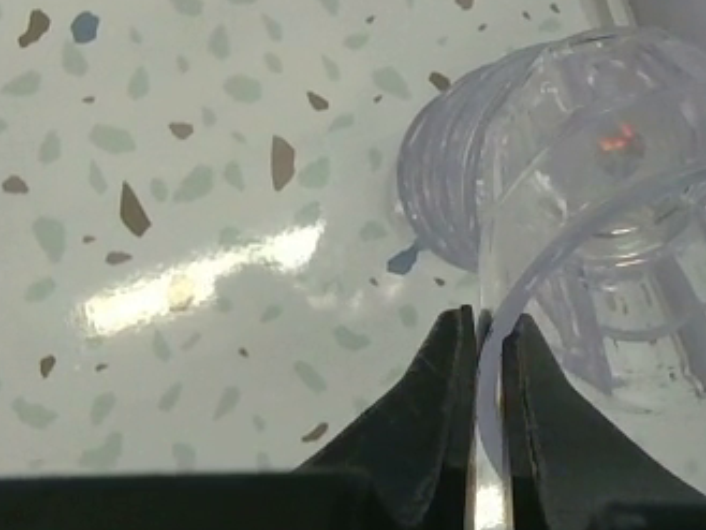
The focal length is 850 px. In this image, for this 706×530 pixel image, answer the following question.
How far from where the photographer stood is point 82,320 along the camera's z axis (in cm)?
42.4

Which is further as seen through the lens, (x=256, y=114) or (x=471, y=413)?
(x=256, y=114)

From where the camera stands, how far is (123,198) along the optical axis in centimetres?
42.8

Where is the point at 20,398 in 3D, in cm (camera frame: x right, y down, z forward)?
(-15.1, 6.1, 42.0)

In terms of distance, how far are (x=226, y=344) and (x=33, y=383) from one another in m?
0.09

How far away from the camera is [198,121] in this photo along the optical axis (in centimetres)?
43.3

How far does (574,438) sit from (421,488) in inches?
0.81

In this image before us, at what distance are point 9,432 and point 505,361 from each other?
355mm

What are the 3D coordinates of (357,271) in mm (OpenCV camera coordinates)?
(3, 3, 440)

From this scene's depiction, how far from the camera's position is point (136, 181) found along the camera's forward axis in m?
0.43

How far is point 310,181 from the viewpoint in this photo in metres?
0.44

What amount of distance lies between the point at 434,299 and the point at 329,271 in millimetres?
56

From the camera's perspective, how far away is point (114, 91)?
429 millimetres

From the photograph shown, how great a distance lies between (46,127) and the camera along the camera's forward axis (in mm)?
425

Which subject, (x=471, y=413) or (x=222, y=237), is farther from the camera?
(x=222, y=237)

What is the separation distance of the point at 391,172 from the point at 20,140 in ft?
0.58

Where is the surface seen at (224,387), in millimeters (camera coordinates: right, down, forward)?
(-61, 59, 431)

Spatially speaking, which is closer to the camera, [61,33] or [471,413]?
[471,413]

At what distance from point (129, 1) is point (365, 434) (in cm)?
38.4

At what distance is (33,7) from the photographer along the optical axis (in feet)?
1.40

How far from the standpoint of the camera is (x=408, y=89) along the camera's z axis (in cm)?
44.6
